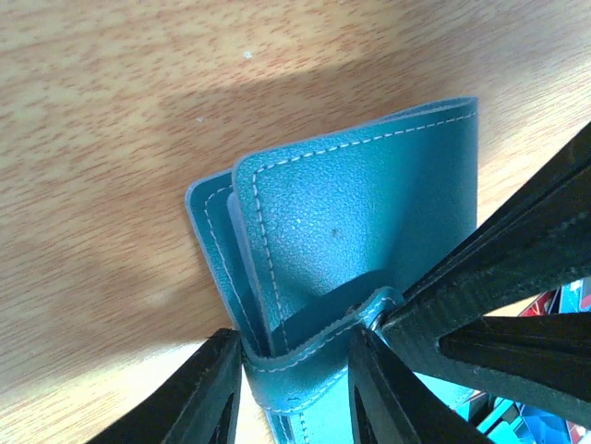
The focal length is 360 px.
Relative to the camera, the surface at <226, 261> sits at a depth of 8.6 centimeters.
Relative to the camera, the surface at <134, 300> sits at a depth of 8.9 centimeters.
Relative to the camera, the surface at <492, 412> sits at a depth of 16.8 centimeters.
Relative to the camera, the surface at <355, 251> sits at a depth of 8.9 centimeters.
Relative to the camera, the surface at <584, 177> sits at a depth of 6.3 centimeters.
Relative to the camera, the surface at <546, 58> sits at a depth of 11.9 centimeters.
